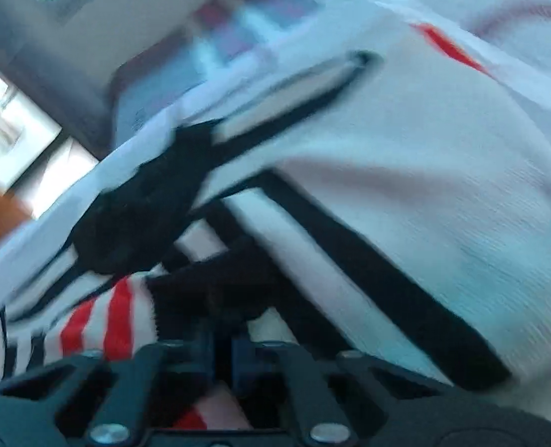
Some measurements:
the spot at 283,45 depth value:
0.300 m.
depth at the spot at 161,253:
0.223 m.
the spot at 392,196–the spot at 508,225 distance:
0.056 m.
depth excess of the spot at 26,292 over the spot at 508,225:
0.162 m.
